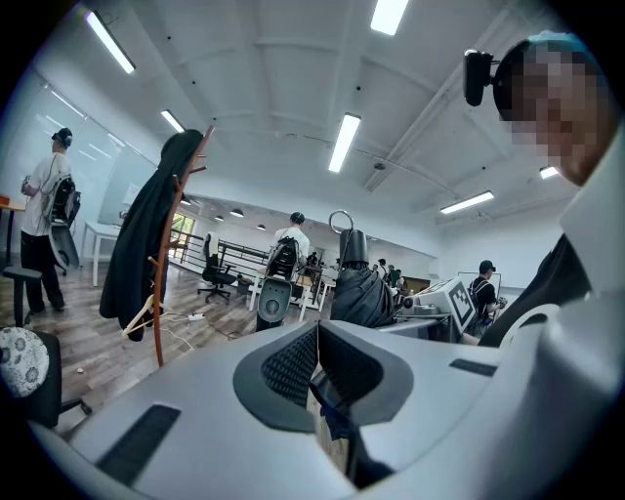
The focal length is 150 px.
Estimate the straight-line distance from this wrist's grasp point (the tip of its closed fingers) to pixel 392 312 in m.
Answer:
0.098

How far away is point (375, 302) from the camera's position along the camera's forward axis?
153 millimetres

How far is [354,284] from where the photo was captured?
0.166 meters

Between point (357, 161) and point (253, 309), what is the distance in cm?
386.9

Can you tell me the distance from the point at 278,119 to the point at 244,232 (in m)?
3.405

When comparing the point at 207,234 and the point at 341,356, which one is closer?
the point at 341,356

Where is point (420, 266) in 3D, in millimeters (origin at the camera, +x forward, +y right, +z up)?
(4344, 3589, -585)

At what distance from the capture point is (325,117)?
2.217 metres

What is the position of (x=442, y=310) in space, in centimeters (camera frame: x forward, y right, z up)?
(15.3, 17.3, -8.3)

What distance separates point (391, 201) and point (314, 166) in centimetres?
229.0

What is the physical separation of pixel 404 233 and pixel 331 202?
2.250 m

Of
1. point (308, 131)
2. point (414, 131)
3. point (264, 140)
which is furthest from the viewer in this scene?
point (264, 140)

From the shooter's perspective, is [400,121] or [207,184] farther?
[207,184]

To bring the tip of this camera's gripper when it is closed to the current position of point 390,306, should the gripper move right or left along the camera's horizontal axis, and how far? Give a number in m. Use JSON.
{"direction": "right", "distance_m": 0.082}

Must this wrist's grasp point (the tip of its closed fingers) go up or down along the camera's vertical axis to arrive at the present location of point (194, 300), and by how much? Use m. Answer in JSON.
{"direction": "down", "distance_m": 0.836}

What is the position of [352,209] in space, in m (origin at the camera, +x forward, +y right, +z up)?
(3.698, 0.985, 1.027)

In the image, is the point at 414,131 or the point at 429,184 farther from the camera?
the point at 429,184

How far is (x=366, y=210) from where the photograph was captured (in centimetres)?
371.9

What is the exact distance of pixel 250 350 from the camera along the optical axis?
0.061 metres

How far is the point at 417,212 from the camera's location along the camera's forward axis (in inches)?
147.29

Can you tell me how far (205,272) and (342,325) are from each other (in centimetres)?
298.5

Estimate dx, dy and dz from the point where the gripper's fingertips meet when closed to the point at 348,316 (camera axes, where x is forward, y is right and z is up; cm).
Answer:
(4.3, 3.0, -2.2)

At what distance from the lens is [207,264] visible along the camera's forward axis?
7.689ft

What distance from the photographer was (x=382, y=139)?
2228mm

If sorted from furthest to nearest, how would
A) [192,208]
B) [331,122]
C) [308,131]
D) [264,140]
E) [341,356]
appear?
[192,208] > [264,140] > [308,131] > [331,122] > [341,356]

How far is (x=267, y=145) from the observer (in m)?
3.097

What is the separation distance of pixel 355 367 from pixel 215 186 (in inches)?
191.26
